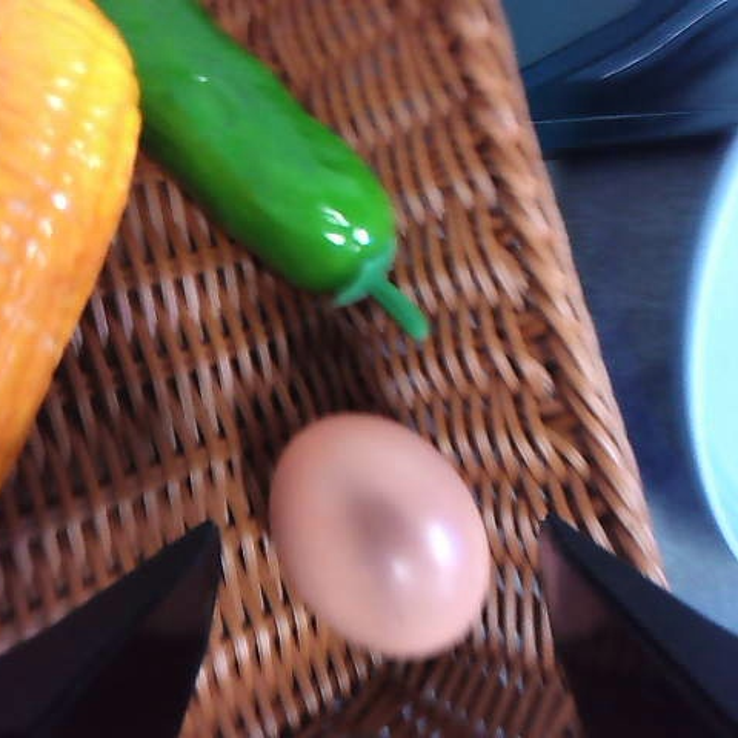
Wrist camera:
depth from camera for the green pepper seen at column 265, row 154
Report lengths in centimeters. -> About 14.6 centimeters from the camera.
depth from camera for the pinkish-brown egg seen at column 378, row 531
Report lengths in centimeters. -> About 14.4 centimeters from the camera.
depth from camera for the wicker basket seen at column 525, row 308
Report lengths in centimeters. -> About 16.0 centimeters from the camera.
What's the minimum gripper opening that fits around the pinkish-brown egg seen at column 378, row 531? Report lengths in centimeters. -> Around 5.6 centimeters, I'd say.
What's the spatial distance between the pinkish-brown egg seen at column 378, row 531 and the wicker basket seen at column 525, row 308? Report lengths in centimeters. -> Looks like 6.0 centimeters.
